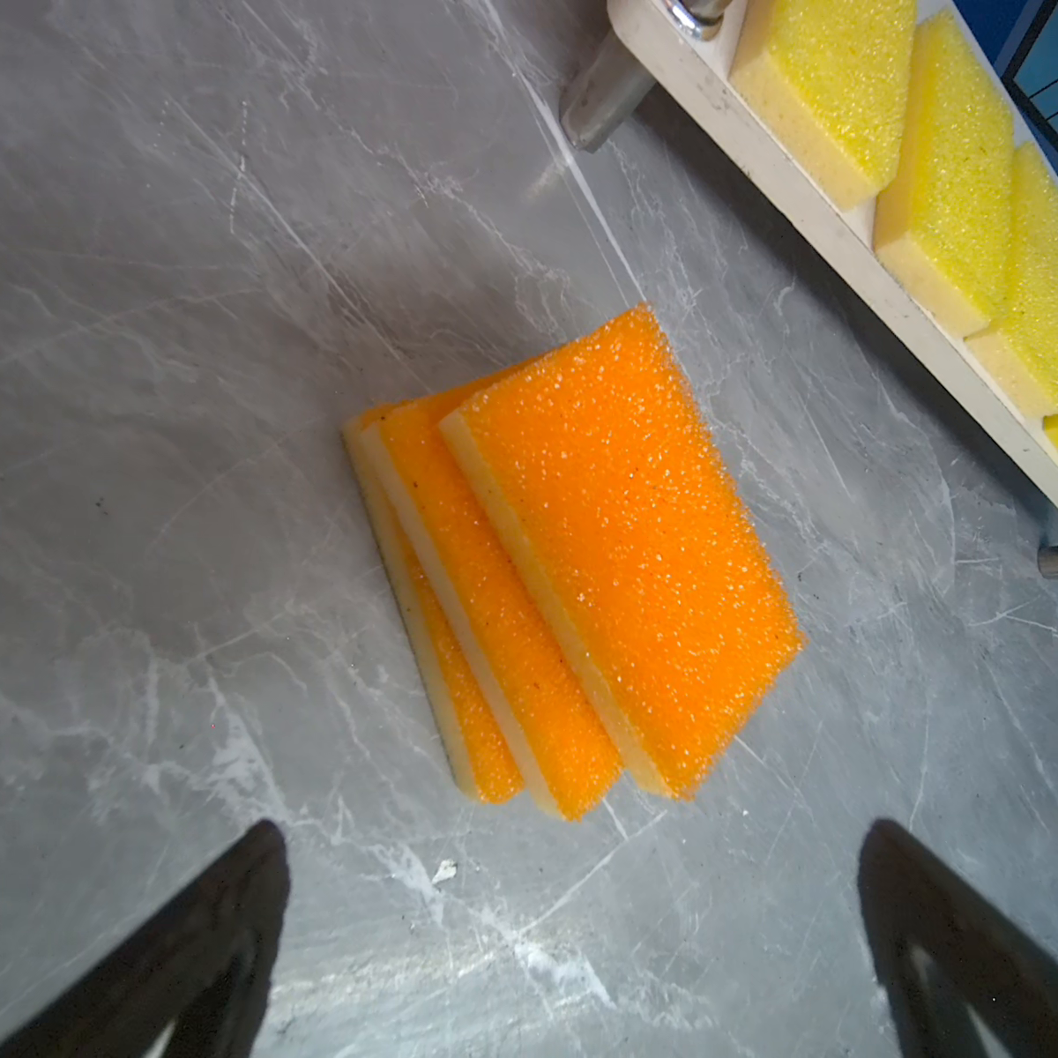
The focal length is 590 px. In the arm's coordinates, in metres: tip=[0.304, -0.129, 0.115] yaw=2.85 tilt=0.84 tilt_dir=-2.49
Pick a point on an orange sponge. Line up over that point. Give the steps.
Orange sponge: pixel (483, 765)
Where the gripper would land: (379, 754)
Error right in the image: about 0.025 m
Error up in the image: about -0.003 m
Image right, in the arm's axes = (cos(yaw), sin(yaw)) = (cos(2.85), sin(2.85)) = (-0.958, 0.287)
Image up, in the arm's axes = (-sin(yaw), cos(yaw)) = (-0.287, -0.958)
Move = error right * image right + error up * image up = 0.025 * (-0.958, 0.287) + (-0.003) * (-0.287, -0.958) = (-0.023, 0.010) m
New position = tip + move = (0.304, -0.129) + (-0.023, 0.010) = (0.281, -0.119) m
Length of the move = sqrt((-0.023)^2 + 0.010^2) = 0.025 m
Lined up already (within 0.02 m)? 0.025 >= 0.02, so no
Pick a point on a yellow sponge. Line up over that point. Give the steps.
Yellow sponge: pixel (818, 75)
Where the gripper would land: (379, 754)
Error right in the image: about 0.110 m
Error up in the image: about 0.208 m
Image right, in the arm's axes = (cos(yaw), sin(yaw)) = (cos(2.85), sin(2.85)) = (-0.958, 0.287)
Image up, in the arm's axes = (-sin(yaw), cos(yaw)) = (-0.287, -0.958)
Move = error right * image right + error up * image up = 0.110 * (-0.958, 0.287) + 0.208 * (-0.287, -0.958) = (-0.165, -0.168) m
New position = tip + move = (0.304, -0.129) + (-0.165, -0.168) = (0.139, -0.297) m
Length of the move = sqrt((-0.165)^2 + (-0.168)^2) = 0.235 m
Lined up already (within 0.02 m)? 0.235 >= 0.02, so no
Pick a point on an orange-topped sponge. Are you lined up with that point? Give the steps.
Orange-topped sponge: pixel (583, 450)
Where the gripper would land: (379, 754)
Error right in the image: about 0.030 m
Error up in the image: about 0.078 m
Image right, in the arm's axes = (cos(yaw), sin(yaw)) = (cos(2.85), sin(2.85)) = (-0.958, 0.287)
Image up, in the arm's axes = (-sin(yaw), cos(yaw)) = (-0.287, -0.958)
Move = error right * image right + error up * image up = 0.030 * (-0.958, 0.287) + 0.078 * (-0.287, -0.958) = (-0.051, -0.066) m
New position = tip + move = (0.304, -0.129) + (-0.051, -0.066) = (0.253, -0.195) m
Length of the move = sqrt((-0.051)^2 + (-0.066)^2) = 0.083 m
Lined up (within 0.02 m)? 0.083 >= 0.02, so no
